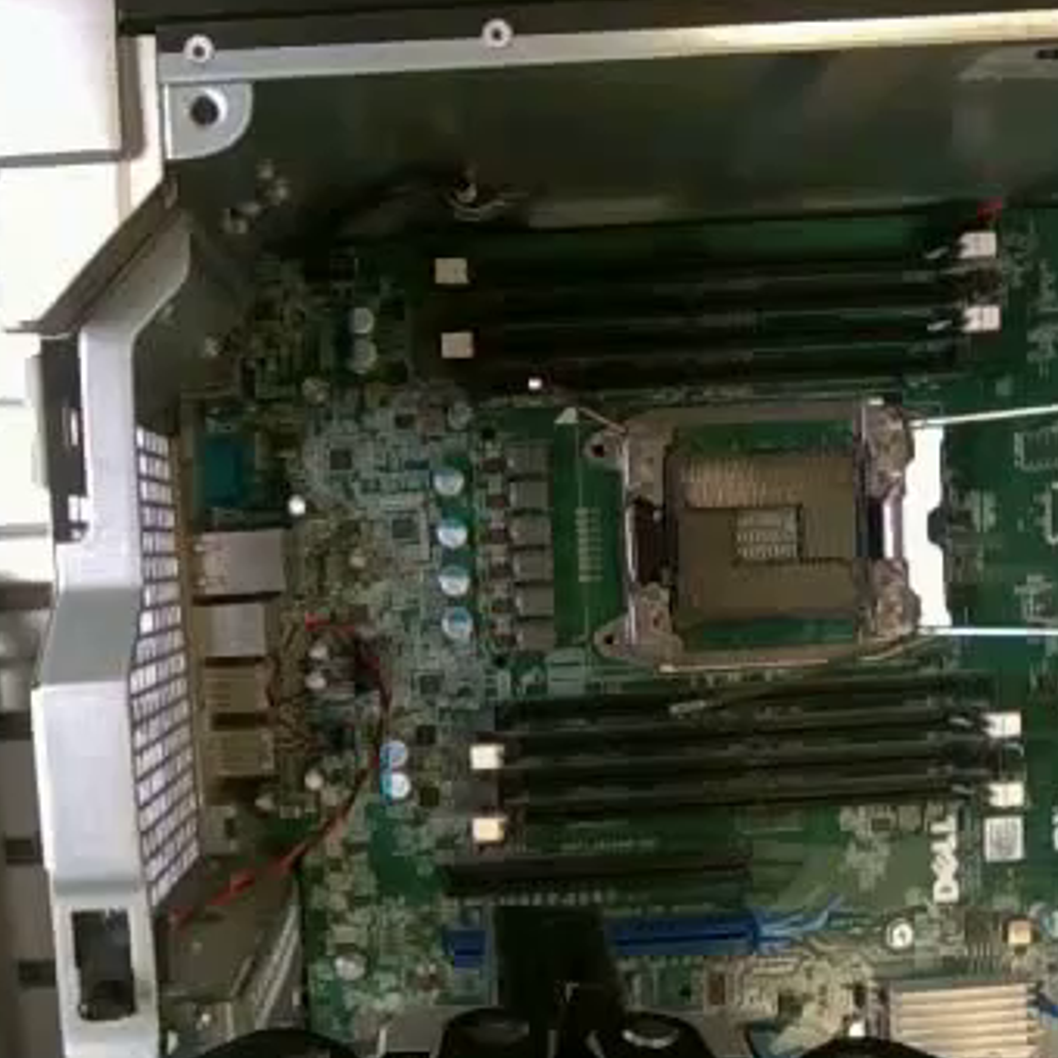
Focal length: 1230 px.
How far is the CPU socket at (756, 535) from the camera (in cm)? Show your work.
Actual span ≈ 7.7 cm
Opposite edges: (621, 542), (889, 529)
Apparent span = √((889 − 621)² + (542 − 529)²) = 268 px
Depth = focal length × actual span ÷ apparent span = 1230 × 7.7 ÷ 268 = 35.3 cm
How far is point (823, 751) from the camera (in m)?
0.356
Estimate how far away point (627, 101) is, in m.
0.248
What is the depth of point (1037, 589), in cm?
35.6
